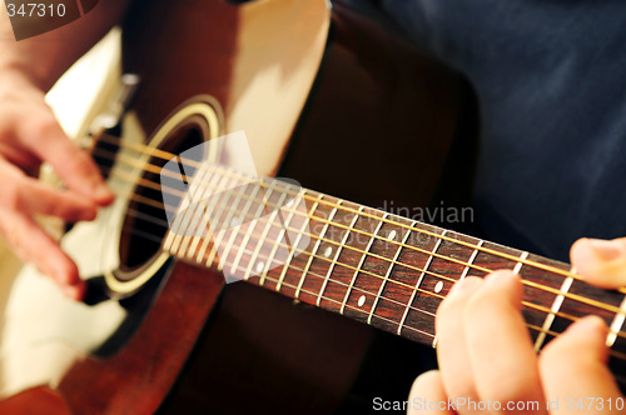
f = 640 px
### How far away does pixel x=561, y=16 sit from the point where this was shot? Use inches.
Around 12.1 inches.

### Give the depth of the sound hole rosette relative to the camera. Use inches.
Around 14.1 inches.

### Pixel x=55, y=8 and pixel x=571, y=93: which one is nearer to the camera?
Pixel x=571, y=93.

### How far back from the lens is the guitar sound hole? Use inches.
Around 13.8 inches.

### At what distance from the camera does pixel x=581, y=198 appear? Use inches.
Around 11.9 inches.

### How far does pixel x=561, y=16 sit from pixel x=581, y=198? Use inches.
Around 3.5 inches.

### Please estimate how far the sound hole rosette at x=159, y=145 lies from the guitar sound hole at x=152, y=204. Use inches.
Around 1.3 inches.

